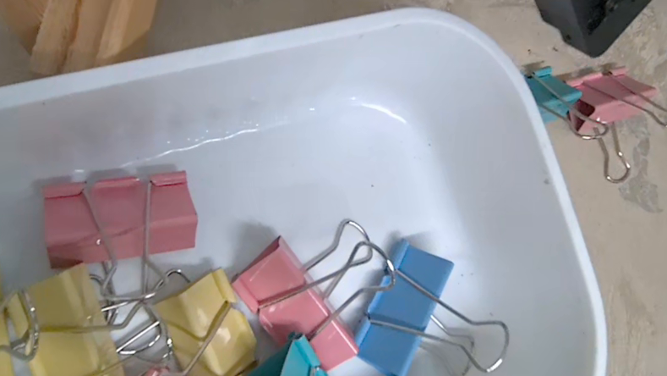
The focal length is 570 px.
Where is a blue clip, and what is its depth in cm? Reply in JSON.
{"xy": [396, 320], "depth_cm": 23.8}
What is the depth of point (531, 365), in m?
0.23
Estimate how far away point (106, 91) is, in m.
0.16
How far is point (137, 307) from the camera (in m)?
0.21
